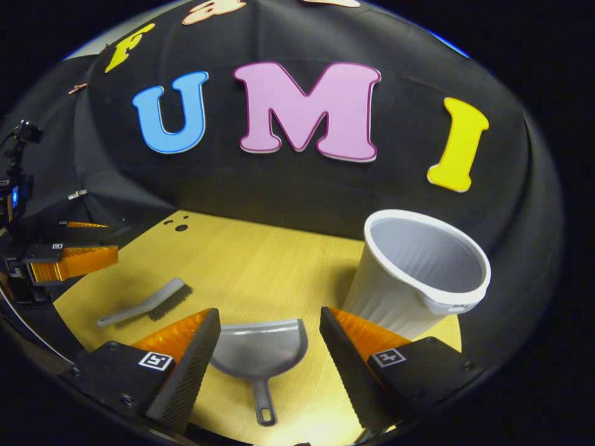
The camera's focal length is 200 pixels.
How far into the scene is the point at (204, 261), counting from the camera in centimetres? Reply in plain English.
I'd say 53 cm.
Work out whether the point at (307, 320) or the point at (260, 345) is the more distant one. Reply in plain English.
Probably the point at (307, 320).
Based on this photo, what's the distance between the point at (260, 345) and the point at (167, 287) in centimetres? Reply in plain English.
Approximately 25 cm.
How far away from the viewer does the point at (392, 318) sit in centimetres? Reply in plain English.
That's 24 cm.
